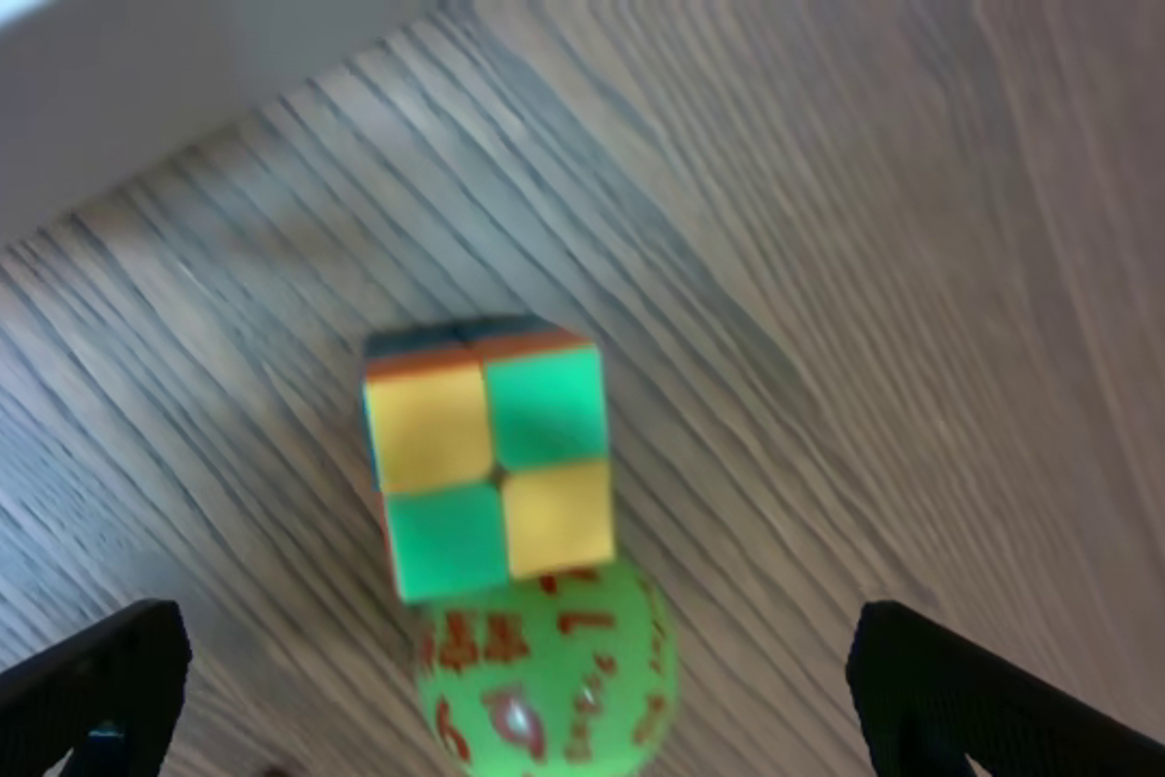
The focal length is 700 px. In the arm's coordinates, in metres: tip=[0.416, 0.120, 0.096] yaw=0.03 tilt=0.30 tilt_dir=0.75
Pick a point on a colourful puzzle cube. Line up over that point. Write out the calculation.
Colourful puzzle cube: at (482, 387)
Going straight down, the gripper lands at: (448, 494)
Gap right in the image ≈ 0.007 m
Gap up in the image ≈ 0.023 m
Image right, in the arm's axes = (cos(yaw), sin(yaw)) = (cos(0.03), sin(0.03)) = (1.000, 0.030)
Image up, in the arm's axes = (-sin(yaw), cos(yaw)) = (-0.030, 1.000)
Move = gap right × image right + gap up × image up = 0.007 × (1.000, 0.030) + 0.023 × (-0.030, 1.000) = (0.006, 0.023) m
Target = tip + move = (0.416, 0.120) + (0.006, 0.023) = (0.422, 0.143) m
Length of the move = √(0.006² + 0.023²) = 0.024 m
Lined up before moving (within 0.02 m)? 0.024 ≥ 0.02, so no
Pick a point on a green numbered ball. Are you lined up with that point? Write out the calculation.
Green numbered ball: at (549, 650)
Going straight down, the gripper lands at: (448, 494)
Gap right in the image ≈ 0.020 m
Gap up in the image ≈ -0.033 m
Image right, in the arm's axes = (cos(yaw), sin(yaw)) = (cos(0.03), sin(0.03)) = (1.000, 0.030)
Image up, in the arm's axes = (-sin(yaw), cos(yaw)) = (-0.030, 1.000)
Move = gap right × image right + gap up × image up = 0.020 × (1.000, 0.030) + (-0.033) × (-0.030, 1.000) = (0.021, -0.032) m
Target = tip + move = (0.416, 0.120) + (0.021, -0.032) = (0.437, 0.088) m
Length of the move = √(0.021² + (-0.032)²) = 0.038 m
Lined up (within 0.02 m)? 0.038 ≥ 0.02, so no
